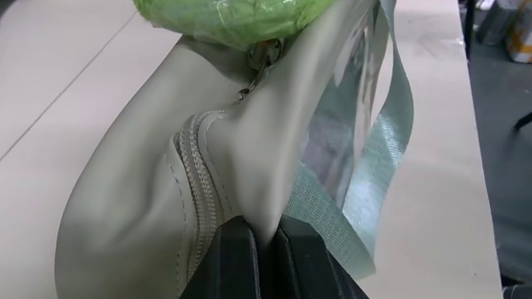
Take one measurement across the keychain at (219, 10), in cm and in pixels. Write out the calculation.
Actual span ≈ 6.4 cm
Endpoints: (139, 10), (323, 10)
Apparent span = 323 - 139 = 184 px
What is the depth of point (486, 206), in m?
0.271
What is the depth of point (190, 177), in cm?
10.6
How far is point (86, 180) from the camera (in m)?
0.119
